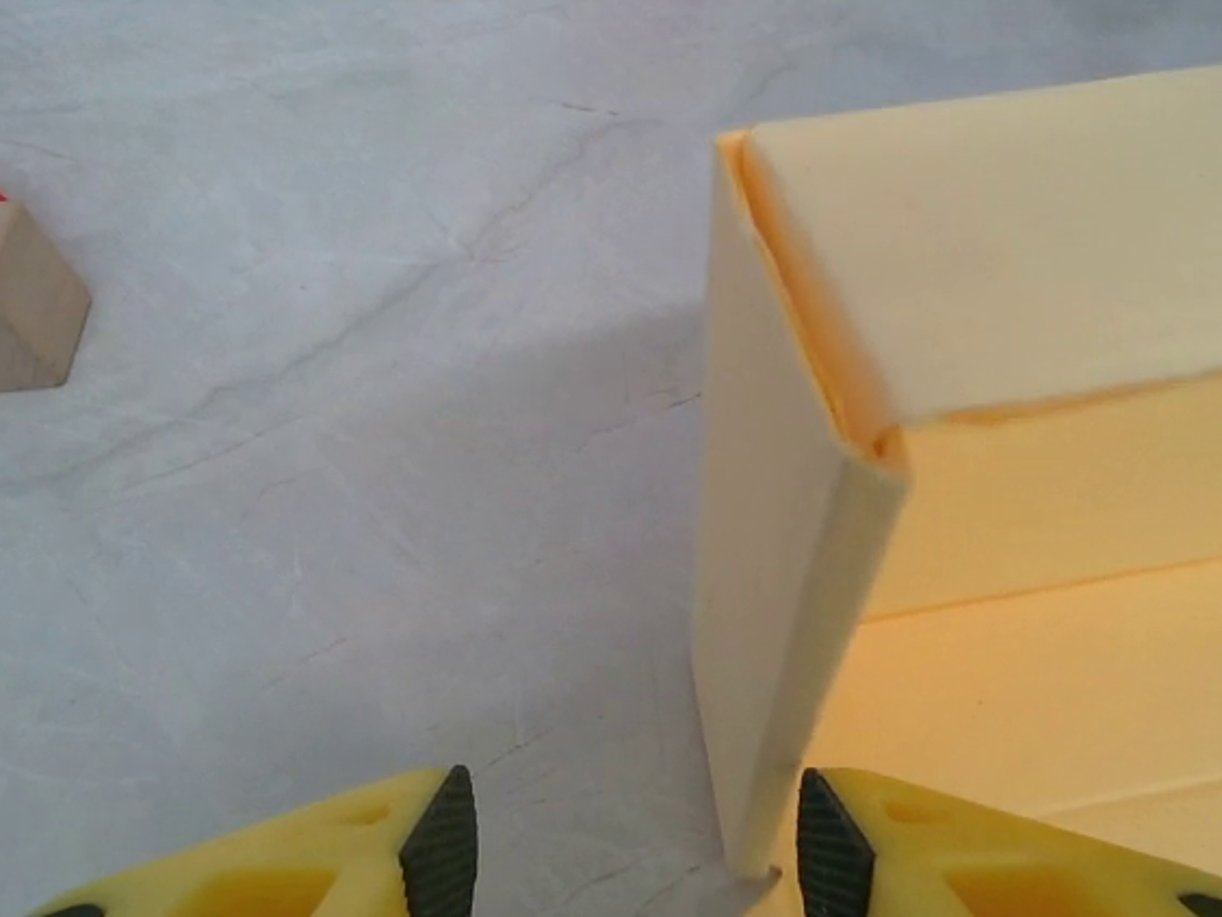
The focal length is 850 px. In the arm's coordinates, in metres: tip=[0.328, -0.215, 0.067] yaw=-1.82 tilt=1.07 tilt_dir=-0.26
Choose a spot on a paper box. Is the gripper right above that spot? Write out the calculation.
Paper box: pixel (993, 592)
Spot straight below the gripper: (631, 902)
Gap right in the picture: about 0.068 m
Gap up in the picture: about 0.050 m
Picture right, in the arm's axes = (cos(yaw), sin(yaw)) = (cos(-1.82), sin(-1.82)) = (-0.247, -0.969)
Picture up, in the arm's axes = (-sin(yaw), cos(yaw)) = (0.969, -0.247)
Move = gap right * picture right + gap up * picture up = 0.068 * (-0.247, -0.969) + 0.050 * (0.969, -0.247) = (0.032, -0.078) m
Goal = tip + move = (0.328, -0.215) + (0.032, -0.078) = (0.360, -0.293) m
Length of the move = sqrt(0.032^2 + (-0.078)^2) = 0.084 m
Lined up (within 0.02 m)? 0.084 >= 0.02, so no
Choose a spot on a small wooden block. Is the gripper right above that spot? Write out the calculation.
Small wooden block: pixel (16, 300)
Spot straight below the gripper: (631, 902)
Gap right in the picture: about -0.132 m
Gap up in the picture: about 0.117 m
Picture right, in the arm's axes = (cos(yaw), sin(yaw)) = (cos(-1.82), sin(-1.82)) = (-0.247, -0.969)
Picture up, in the arm's axes = (-sin(yaw), cos(yaw)) = (0.969, -0.247)
Move = gap right * picture right + gap up * picture up = -0.132 * (-0.247, -0.969) + 0.117 * (0.969, -0.247) = (0.146, 0.099) m
Goal = tip + move = (0.328, -0.215) + (0.146, 0.099) = (0.474, -0.116) m
Length of the move = sqrt(0.146^2 + 0.099^2) = 0.176 m
Lined up (within 0.02 m)? 0.176 >= 0.02, so no
